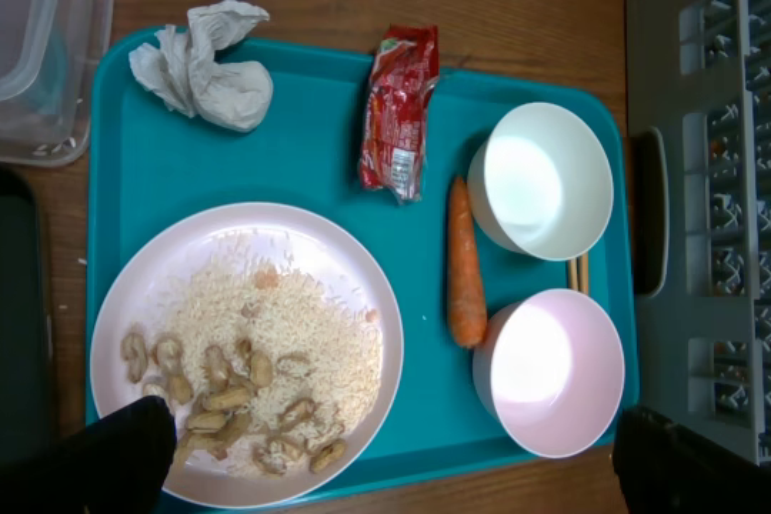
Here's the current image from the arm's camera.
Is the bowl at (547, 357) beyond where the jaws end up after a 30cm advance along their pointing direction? No.
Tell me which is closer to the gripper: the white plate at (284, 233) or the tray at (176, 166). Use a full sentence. Of the white plate and the tray, the one with less distance to the fingertips is the white plate.
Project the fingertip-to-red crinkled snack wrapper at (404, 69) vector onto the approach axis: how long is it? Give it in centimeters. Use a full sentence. In the gripper's forward direction, the gap from the tips to the red crinkled snack wrapper measures 29.3cm.
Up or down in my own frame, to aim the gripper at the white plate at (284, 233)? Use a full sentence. For pointing at the white plate at (284, 233), the required vertical shift in the gripper's frame is down.
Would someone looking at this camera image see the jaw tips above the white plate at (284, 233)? No.
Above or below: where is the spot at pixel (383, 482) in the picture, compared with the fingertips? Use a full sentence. In the picture, the spot at pixel (383, 482) is below the fingertips.
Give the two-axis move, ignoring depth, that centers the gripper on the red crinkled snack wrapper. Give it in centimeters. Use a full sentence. In the plane normal to the approach direction, the tool must move to align with the red crinkled snack wrapper by 0.7cm right and 4.8cm up.
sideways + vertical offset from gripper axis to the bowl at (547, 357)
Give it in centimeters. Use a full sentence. In the gripper's frame, pointing the fingers straight at the bowl at (547, 357) calls for a shift of 12.2cm right and 16.3cm down.
